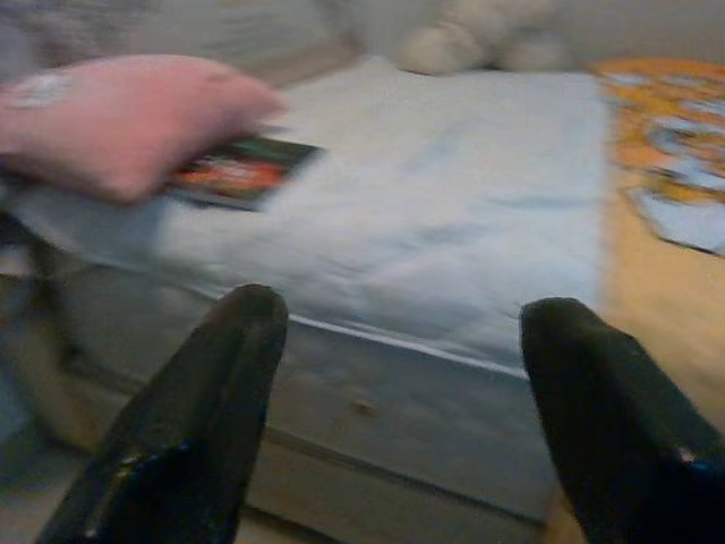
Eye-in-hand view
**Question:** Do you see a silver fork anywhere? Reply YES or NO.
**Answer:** NO

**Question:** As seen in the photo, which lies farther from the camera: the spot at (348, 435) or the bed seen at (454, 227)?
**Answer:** the spot at (348, 435)

